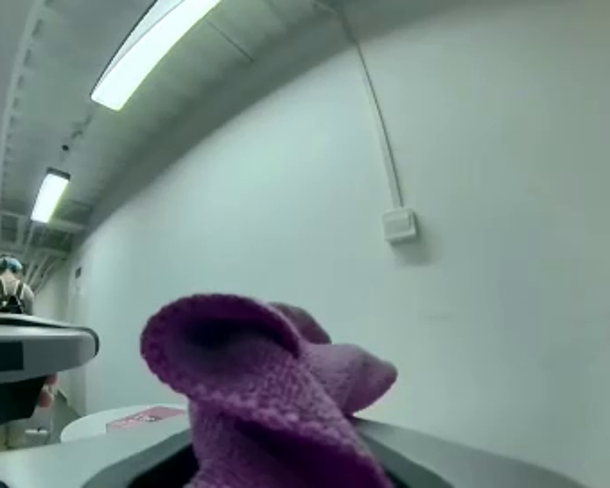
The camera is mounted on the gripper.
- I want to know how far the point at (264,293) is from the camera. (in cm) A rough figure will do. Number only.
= 98
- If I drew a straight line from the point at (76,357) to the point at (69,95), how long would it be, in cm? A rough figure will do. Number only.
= 216
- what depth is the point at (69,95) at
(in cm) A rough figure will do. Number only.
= 134
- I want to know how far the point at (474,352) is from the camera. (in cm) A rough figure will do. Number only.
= 58
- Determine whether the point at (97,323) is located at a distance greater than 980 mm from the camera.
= Yes.
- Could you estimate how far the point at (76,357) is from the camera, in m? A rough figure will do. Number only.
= 0.13
